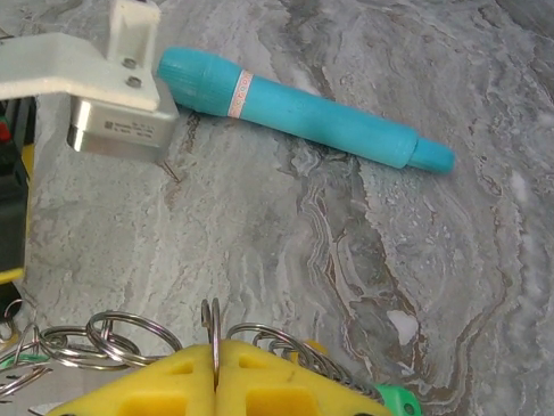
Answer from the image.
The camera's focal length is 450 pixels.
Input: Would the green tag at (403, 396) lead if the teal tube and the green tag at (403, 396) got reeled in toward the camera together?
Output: Yes.
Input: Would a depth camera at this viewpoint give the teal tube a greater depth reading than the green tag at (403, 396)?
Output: Yes.
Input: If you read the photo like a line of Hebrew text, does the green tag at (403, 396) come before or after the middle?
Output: Before.
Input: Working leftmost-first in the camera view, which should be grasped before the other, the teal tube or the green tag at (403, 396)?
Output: The teal tube.
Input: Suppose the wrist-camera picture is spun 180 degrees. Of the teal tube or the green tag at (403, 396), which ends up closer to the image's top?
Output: The green tag.
